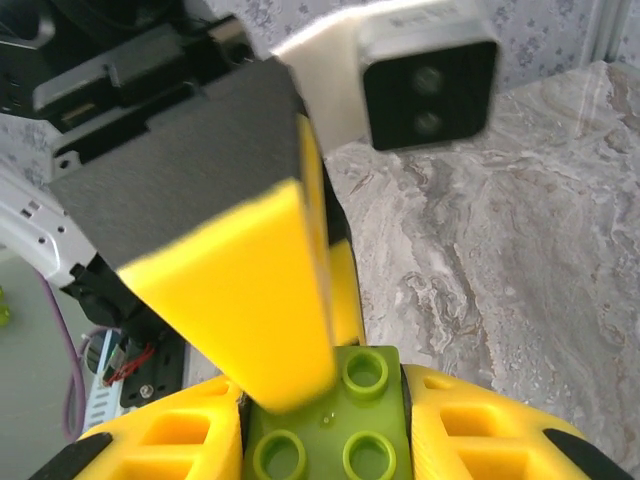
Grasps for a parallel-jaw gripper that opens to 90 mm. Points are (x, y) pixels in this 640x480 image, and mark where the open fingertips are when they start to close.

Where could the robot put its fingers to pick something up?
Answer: [[56, 342], [78, 326]]

